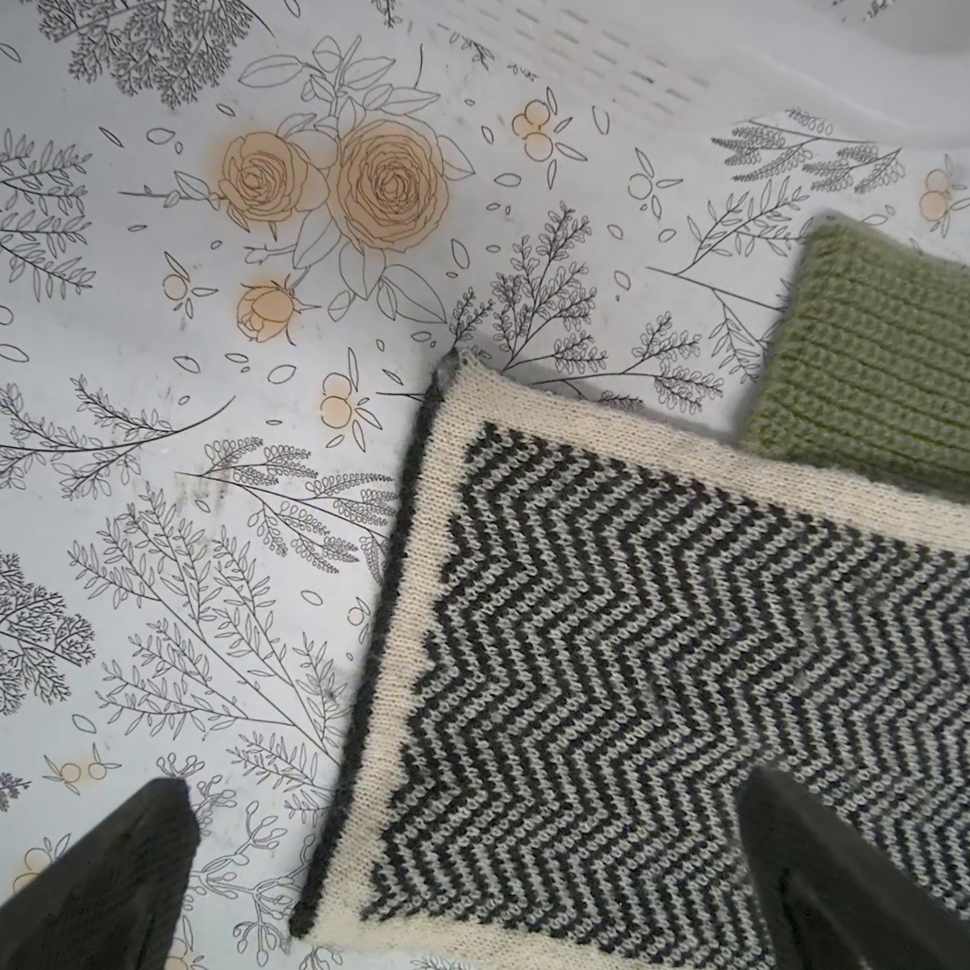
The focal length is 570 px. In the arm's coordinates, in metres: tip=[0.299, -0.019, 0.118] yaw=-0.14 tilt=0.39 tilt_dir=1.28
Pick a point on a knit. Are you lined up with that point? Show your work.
Knit: pixel (660, 610)
Spot straight below the gripper: (437, 600)
Error right in the picture ≈ 0.081 m
Error up in the picture ≈ -0.006 m
Picture right, in the arm's axes = (cos(yaw), sin(yaw)) = (cos(-0.14), sin(-0.14)) = (0.990, -0.140)
Picture up, in the arm's axes = (-sin(yaw), cos(yaw)) = (0.140, 0.990)
Move = error right × picture right + error up × picture up = 0.081 × (0.990, -0.140) + (-0.006) × (0.140, 0.990) = (0.079, -0.017) m
Goal = tip + move = (0.299, -0.019) + (0.079, -0.017) = (0.378, -0.036) m
Distance to move = √(0.079² + (-0.017)²) = 0.081 m
Lined up (within 0.02 m)? 0.081 ≥ 0.02, so no
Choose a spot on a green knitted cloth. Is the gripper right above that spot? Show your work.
Green knitted cloth: pixel (943, 380)
Spot straight below the gripper: (437, 600)
Error right in the picture ≈ 0.178 m
Error up in the picture ≈ 0.071 m
Picture right, in the arm's axes = (cos(yaw), sin(yaw)) = (cos(-0.14), sin(-0.14)) = (0.990, -0.140)
Picture up, in the arm's axes = (-sin(yaw), cos(yaw)) = (0.140, 0.990)
Move = error right × picture right + error up × picture up = 0.178 × (0.990, -0.140) + 0.071 × (0.140, 0.990) = (0.186, 0.045) m
Goal = tip + move = (0.299, -0.019) + (0.186, 0.045) = (0.485, 0.026) m
Distance to move = √(0.186² + 0.045²) = 0.191 m
Lined up (within 0.02 m)? 0.191 ≥ 0.02, so no
